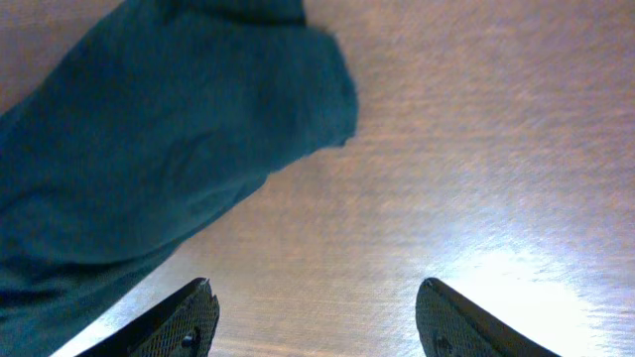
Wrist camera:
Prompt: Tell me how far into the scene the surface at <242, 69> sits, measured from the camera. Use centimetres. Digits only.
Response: 19.9

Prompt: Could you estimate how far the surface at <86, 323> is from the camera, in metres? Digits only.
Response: 0.261

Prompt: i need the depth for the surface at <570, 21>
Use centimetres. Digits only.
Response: 17.7

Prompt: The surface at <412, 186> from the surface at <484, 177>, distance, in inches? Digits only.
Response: 1.7

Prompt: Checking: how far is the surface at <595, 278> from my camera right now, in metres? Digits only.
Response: 0.195

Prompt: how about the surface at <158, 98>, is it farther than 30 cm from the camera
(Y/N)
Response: N

